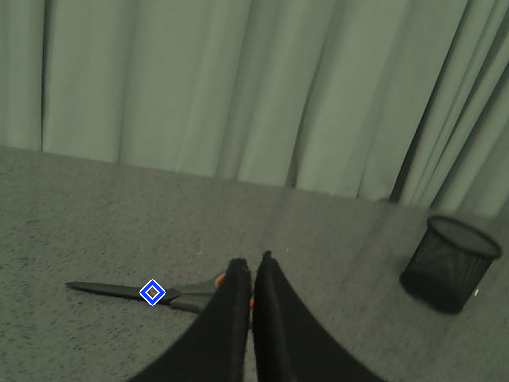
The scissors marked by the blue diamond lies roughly 0.289 m from the fingertips.
